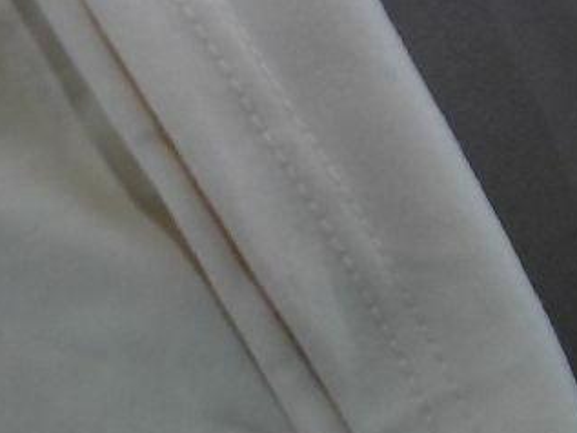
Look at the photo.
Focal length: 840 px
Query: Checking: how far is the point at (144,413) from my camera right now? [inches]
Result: around 5.7 in
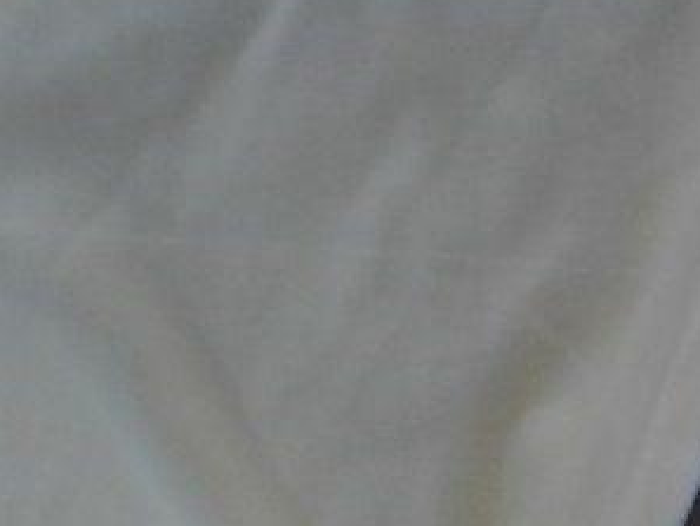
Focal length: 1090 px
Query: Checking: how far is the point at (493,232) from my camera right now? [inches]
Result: around 7.3 in
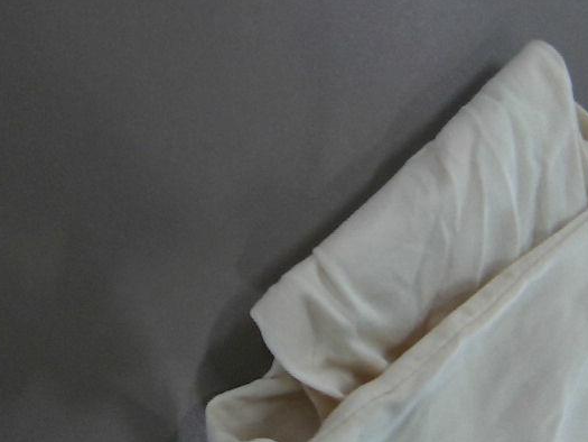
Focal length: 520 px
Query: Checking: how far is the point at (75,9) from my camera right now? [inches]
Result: around 5.5 in
